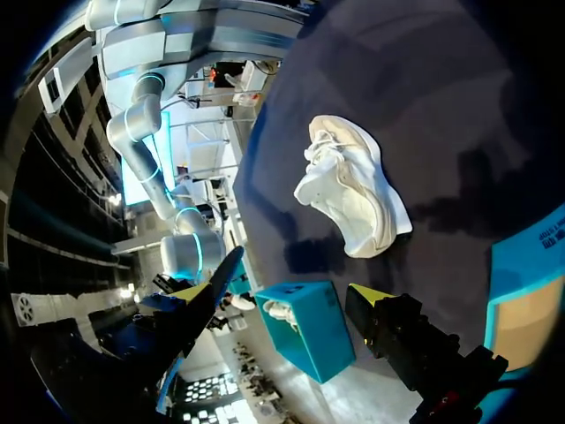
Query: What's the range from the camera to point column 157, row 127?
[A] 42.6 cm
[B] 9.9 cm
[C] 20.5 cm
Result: [A]
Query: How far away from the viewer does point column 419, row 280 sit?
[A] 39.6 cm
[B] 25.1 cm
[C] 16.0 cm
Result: [B]
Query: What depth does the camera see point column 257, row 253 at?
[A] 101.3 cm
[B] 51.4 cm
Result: [A]
